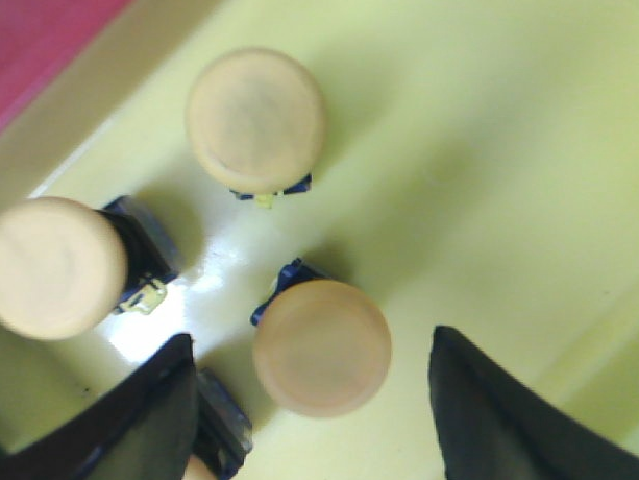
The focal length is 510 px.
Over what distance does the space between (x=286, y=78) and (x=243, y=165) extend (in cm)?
2.6

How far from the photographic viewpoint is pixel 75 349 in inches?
8.34

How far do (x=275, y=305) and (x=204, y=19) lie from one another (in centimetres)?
12.6

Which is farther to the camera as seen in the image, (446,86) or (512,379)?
(446,86)

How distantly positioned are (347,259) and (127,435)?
0.149 metres

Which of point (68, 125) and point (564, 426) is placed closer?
point (564, 426)

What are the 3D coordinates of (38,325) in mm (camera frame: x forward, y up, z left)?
(139, -23, 76)

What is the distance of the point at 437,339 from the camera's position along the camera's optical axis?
113mm

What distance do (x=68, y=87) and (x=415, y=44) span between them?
0.446 feet

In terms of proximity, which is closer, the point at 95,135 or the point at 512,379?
the point at 512,379

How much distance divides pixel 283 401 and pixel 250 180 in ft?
0.206

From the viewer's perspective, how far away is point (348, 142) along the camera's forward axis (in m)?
0.214

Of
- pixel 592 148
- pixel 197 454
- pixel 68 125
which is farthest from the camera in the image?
pixel 592 148

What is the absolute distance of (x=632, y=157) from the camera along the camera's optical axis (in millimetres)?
221

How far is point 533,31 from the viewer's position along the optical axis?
216 millimetres

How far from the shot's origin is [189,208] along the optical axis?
0.695ft

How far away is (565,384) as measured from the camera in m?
0.223

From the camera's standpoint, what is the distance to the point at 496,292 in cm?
22.0

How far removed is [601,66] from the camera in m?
0.219

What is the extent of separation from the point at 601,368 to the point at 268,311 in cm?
15.4

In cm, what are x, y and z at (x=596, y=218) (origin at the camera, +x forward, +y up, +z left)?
(22.1, 0.9, -11.7)

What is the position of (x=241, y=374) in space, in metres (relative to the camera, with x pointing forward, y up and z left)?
(0.217, -0.056, 0.033)

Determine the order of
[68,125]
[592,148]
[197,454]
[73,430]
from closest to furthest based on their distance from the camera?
[73,430] < [197,454] < [68,125] < [592,148]
